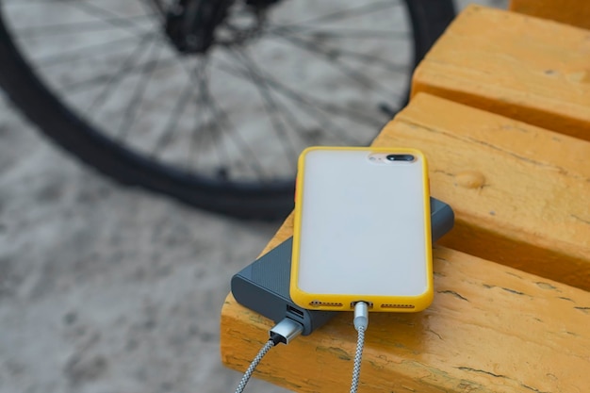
From the lens, the yellow phone case at column 362, row 230 is about 775 millimetres away.
Point column 421, row 133 lies at roughly 885 millimetres from the camera.
Of the pair point column 554, row 70 and point column 310, row 202, the one farther out is point column 554, row 70.
Measured in 3D, the distance from point column 442, row 286 to the yellow phone case at column 362, row 230 is 61 millimetres.
The straight-line distance between point column 554, row 70 and point column 310, row 202 is 270 millimetres.
From the viewpoint of this photo, point column 442, row 286 is 767 millimetres away.
